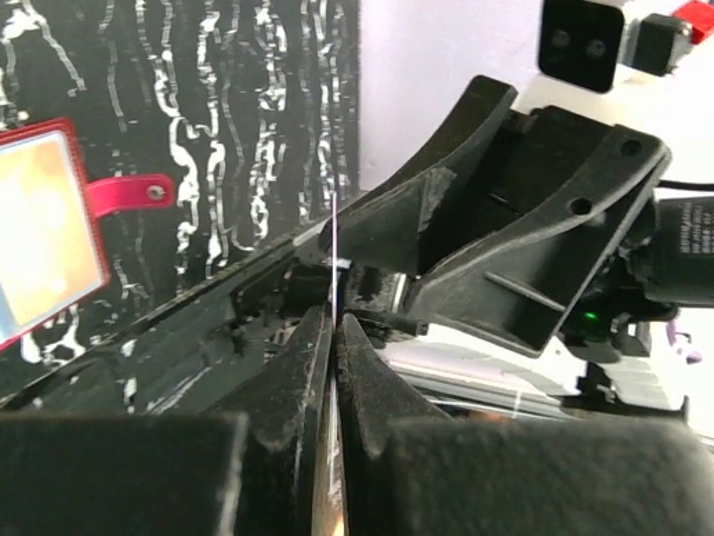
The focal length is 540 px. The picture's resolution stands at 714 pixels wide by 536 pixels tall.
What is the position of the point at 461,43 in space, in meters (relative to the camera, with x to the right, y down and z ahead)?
(0.135, -0.290, 0.693)

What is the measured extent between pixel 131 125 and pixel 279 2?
0.753 ft

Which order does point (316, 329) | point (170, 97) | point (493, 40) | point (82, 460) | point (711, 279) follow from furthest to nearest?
point (493, 40), point (170, 97), point (711, 279), point (316, 329), point (82, 460)

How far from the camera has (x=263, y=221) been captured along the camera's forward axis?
0.521 m

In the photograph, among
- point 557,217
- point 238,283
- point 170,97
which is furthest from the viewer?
point 238,283

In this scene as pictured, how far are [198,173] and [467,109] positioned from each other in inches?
9.45

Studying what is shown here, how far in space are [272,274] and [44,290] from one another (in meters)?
0.264

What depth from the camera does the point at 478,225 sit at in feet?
0.830

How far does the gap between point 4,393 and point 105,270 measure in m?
0.087

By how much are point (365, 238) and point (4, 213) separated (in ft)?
0.592

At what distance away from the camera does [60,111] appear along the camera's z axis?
29.0 centimetres

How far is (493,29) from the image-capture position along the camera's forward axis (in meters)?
0.675

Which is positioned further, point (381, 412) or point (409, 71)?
point (409, 71)

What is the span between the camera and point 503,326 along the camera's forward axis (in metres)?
0.226

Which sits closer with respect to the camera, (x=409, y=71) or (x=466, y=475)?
(x=466, y=475)

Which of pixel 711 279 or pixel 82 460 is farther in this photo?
pixel 711 279

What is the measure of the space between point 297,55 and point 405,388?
0.513 meters

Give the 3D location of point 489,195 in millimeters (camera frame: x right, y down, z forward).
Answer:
(62, -34, 254)

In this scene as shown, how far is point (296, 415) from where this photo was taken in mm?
76

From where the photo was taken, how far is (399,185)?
224mm

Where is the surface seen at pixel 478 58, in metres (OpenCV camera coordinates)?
(0.157, -0.270, 0.693)

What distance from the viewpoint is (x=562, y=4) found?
23.9 cm

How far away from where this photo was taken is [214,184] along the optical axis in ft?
1.432
